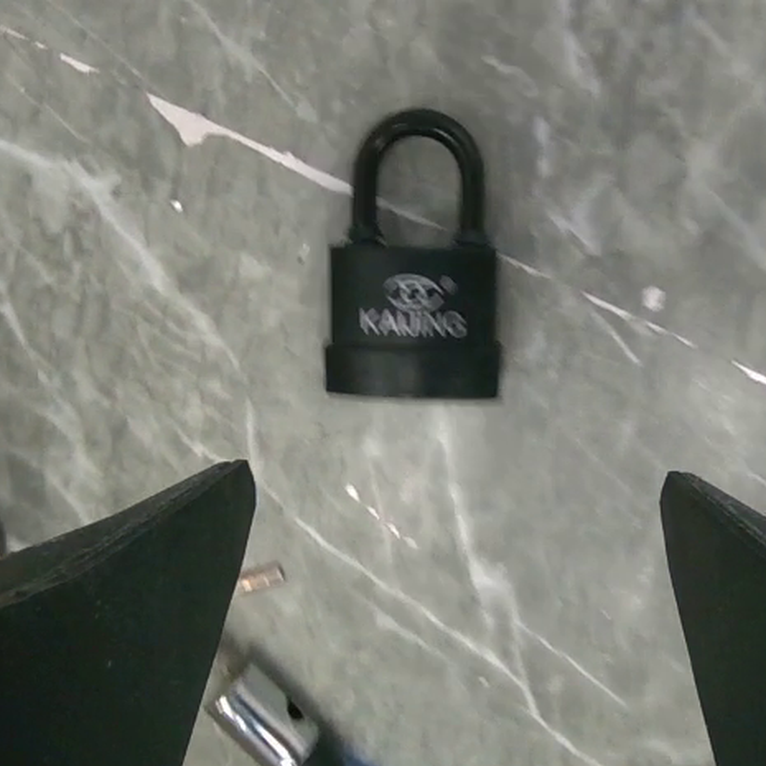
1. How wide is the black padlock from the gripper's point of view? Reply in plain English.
Width-wise, the black padlock comes in at 0.050 metres.
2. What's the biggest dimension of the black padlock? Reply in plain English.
The longest measurement of the black padlock is around 0.088 metres.
